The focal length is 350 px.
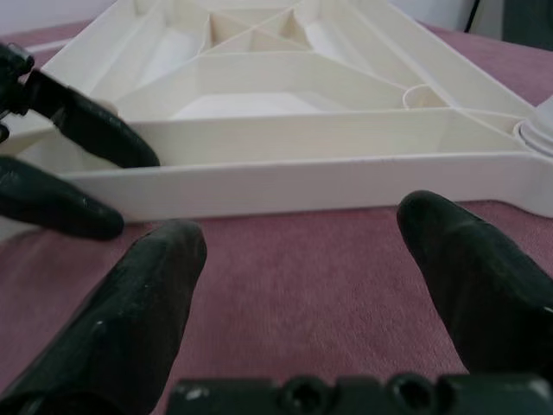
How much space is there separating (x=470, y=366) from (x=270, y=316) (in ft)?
0.248

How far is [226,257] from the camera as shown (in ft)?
0.510

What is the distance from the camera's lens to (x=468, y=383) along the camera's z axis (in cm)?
4.8

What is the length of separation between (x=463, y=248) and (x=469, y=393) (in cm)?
3.5

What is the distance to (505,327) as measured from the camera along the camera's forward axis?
61 millimetres

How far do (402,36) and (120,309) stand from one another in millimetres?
325

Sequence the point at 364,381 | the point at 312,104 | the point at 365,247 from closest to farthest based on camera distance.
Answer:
the point at 364,381 < the point at 365,247 < the point at 312,104

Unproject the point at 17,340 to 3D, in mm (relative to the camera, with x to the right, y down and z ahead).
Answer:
(-88, 46, 119)

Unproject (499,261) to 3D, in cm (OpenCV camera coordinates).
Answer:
(4.2, 1.1, 6.6)

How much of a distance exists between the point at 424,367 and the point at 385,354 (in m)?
0.013

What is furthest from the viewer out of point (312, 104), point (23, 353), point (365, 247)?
point (312, 104)

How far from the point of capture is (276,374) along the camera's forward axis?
0.116 metres

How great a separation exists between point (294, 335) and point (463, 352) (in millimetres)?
66

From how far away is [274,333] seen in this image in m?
0.128

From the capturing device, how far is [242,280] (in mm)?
146

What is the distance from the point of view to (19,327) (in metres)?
0.123

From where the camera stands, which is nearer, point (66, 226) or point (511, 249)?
point (511, 249)

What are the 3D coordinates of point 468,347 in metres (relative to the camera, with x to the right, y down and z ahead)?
(0.039, 0.029, 0.071)

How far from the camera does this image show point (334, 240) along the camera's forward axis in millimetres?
168

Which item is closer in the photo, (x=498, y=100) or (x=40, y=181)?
(x=40, y=181)

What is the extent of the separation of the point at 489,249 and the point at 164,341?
0.067 metres

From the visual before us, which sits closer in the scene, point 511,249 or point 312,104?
point 511,249

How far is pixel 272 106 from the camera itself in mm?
274
